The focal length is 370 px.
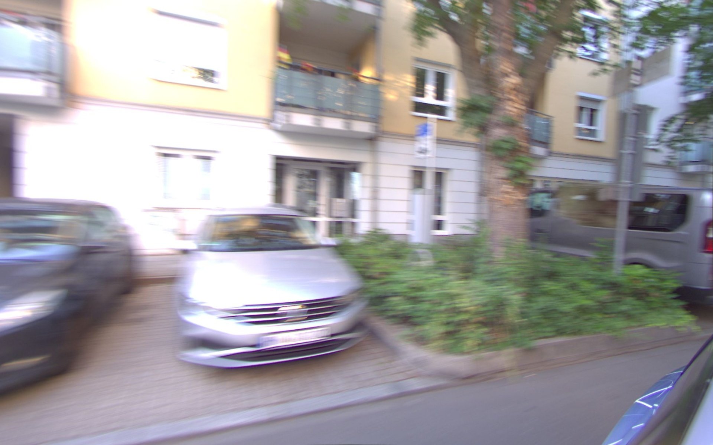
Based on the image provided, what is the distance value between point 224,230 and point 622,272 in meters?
5.84

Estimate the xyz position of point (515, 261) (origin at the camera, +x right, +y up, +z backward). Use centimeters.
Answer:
(200, -51, -449)

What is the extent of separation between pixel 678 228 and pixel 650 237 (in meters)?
0.41

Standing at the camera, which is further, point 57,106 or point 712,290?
point 57,106

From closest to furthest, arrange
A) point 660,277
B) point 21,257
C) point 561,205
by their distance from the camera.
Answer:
point 21,257
point 660,277
point 561,205

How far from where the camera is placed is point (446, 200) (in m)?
11.5

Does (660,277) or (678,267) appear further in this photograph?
(678,267)

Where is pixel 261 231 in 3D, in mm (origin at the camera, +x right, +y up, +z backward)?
(-1415, -200, -5773)

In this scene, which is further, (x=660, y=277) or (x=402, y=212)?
(x=402, y=212)

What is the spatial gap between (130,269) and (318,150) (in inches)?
212

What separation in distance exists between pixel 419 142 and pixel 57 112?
7.62 m

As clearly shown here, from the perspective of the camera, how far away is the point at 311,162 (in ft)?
36.4

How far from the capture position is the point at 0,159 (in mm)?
10180

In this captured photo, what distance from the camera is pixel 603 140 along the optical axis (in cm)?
1376

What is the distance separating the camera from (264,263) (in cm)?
376

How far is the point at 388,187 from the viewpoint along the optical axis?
1053cm

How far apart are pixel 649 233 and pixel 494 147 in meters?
3.35

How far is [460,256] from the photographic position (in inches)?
227

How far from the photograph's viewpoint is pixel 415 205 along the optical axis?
26.5 ft

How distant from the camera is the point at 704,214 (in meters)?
5.22

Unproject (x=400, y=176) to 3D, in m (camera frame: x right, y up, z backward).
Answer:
(1.42, 1.16, -10.67)

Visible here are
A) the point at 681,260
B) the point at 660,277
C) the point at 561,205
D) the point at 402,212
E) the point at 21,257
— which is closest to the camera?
the point at 21,257

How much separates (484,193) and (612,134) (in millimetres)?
12485
